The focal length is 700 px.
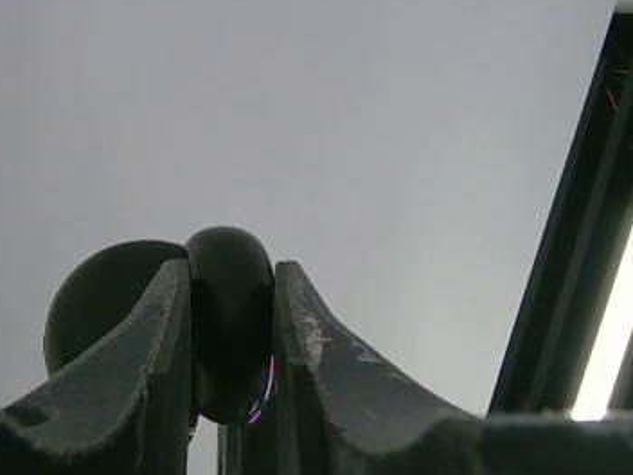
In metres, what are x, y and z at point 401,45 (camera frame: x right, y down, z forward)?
(0.106, -0.240, 0.877)

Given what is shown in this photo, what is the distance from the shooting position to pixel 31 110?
71.7cm

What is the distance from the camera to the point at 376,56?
867 millimetres

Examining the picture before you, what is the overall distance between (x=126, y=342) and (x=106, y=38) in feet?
2.30

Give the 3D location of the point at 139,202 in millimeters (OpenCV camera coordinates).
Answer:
(-206, -41, 801)

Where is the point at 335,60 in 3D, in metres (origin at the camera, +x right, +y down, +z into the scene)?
(0.022, -0.216, 0.846)

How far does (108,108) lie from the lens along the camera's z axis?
752 mm

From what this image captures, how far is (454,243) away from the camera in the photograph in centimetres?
100.4

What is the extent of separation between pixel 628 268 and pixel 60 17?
1815mm

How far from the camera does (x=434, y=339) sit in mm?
1040

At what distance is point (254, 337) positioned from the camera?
145mm

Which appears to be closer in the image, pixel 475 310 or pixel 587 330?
pixel 475 310

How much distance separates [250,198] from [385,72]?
23.2 centimetres

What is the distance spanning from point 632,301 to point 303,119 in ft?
5.04

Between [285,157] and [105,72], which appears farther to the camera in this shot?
[285,157]

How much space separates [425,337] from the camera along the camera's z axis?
1.03 meters

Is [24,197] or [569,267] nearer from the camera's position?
[24,197]

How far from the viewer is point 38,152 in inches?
28.92

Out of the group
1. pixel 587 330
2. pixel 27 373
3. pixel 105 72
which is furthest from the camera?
pixel 587 330

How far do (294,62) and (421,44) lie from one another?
175mm

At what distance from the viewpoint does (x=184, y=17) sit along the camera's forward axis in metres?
0.76

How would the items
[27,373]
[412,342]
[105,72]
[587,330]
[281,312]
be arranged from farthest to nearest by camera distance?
[587,330] → [412,342] → [27,373] → [105,72] → [281,312]

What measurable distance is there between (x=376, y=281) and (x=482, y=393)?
0.28 meters
